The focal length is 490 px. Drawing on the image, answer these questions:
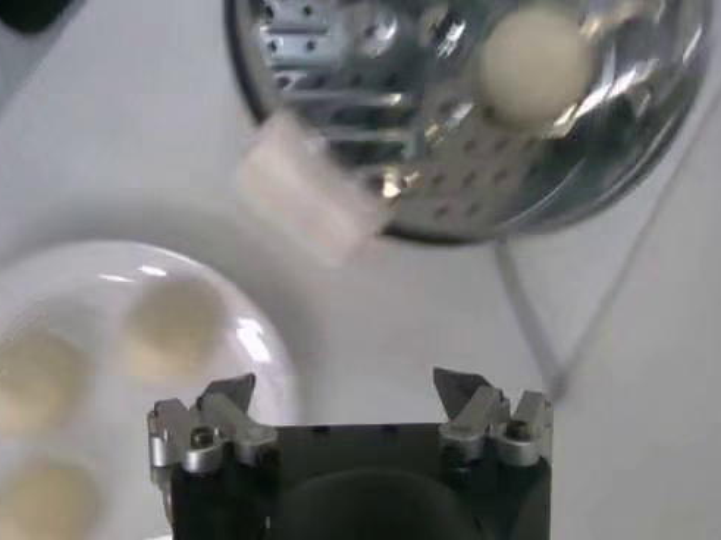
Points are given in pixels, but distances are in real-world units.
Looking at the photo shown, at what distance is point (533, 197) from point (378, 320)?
20.0cm

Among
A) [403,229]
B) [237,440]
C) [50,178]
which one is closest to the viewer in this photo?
[237,440]

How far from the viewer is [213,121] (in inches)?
17.26

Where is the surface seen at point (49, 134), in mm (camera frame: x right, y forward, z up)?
(-268, 401, 117)

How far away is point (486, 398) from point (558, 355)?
0.387 m

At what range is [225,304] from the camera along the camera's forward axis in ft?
1.369

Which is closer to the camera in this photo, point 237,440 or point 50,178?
point 237,440

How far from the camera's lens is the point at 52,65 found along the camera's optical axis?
1.320 feet

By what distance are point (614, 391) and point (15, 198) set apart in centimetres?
62.8

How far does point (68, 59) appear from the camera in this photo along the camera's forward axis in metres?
0.405

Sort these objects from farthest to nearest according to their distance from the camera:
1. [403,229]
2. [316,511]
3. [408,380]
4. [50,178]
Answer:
[408,380] → [50,178] → [403,229] → [316,511]

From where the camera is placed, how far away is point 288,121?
10.19 inches

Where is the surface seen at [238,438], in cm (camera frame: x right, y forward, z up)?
(-3.9, 14.9, -5.3)

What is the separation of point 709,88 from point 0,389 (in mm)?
796

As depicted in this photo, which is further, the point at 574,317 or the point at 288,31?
the point at 574,317

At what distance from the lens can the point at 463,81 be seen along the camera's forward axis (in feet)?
1.120

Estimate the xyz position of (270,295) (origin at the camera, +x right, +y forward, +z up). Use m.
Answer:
(-0.085, 0.451, -0.024)

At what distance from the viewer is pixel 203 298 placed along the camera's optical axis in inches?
16.30

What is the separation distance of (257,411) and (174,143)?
25.5cm

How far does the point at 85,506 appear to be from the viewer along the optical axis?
39.0 cm

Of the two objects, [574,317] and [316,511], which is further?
[574,317]

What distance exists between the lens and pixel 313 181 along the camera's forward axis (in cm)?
26.2

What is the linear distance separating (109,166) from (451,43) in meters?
0.300
